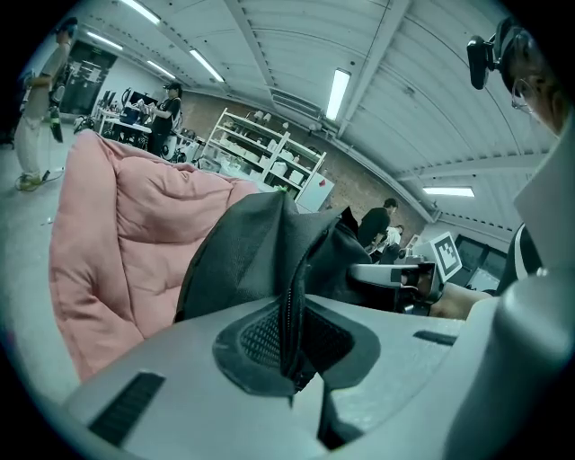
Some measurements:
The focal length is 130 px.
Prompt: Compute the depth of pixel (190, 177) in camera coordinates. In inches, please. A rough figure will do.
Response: 14 inches

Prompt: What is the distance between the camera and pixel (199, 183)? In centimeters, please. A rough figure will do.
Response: 37 centimeters

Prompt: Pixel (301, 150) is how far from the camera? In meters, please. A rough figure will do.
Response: 2.98 meters

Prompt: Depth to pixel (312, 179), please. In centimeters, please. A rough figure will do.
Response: 308 centimeters

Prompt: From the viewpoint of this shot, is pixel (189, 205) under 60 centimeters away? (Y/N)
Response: Y

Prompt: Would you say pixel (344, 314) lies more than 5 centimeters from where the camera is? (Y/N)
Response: Y

